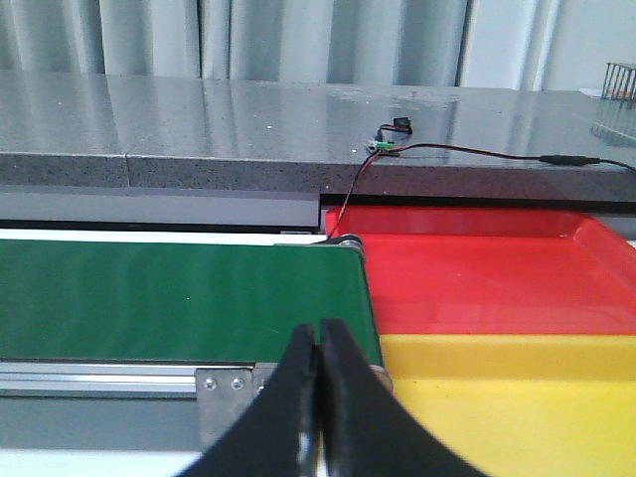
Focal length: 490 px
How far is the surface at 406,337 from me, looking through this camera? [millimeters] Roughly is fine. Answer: 374 mm
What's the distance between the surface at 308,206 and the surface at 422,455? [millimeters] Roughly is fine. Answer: 535 mm
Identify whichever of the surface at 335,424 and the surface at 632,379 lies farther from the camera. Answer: The surface at 632,379
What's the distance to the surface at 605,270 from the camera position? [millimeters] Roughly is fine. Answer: 535 mm
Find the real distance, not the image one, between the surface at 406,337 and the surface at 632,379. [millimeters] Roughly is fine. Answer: 177 mm
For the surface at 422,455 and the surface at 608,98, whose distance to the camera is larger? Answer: The surface at 608,98
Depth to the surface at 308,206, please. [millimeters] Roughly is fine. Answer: 595 mm
